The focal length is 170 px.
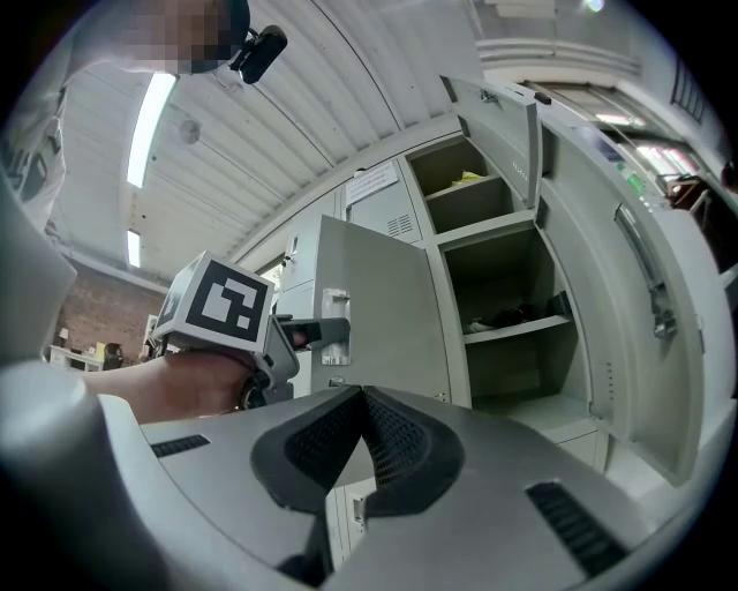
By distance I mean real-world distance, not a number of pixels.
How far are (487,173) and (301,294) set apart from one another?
853 mm

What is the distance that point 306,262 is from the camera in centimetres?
63.5

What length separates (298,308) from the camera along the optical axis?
0.579 m

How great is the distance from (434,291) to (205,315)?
1.224 feet

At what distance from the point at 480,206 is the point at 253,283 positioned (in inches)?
27.53

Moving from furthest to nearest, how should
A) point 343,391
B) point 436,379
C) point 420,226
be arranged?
point 420,226, point 436,379, point 343,391

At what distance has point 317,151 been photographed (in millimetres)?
1319

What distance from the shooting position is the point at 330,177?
1455 millimetres

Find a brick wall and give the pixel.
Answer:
(98, 318)

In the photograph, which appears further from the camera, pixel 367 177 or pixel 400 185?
pixel 367 177

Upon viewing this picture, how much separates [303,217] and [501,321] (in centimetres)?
85.9

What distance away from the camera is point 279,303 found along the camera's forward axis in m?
0.650

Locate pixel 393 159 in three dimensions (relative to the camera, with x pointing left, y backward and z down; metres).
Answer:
(-0.118, -0.570, -0.559)

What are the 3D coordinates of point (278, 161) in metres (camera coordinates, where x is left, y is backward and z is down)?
(0.838, -1.333, -1.381)

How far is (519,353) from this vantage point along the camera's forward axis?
0.525 m

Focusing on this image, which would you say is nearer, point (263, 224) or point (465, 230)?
point (465, 230)

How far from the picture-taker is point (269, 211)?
1.883 m

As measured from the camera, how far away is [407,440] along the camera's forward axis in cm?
6.5
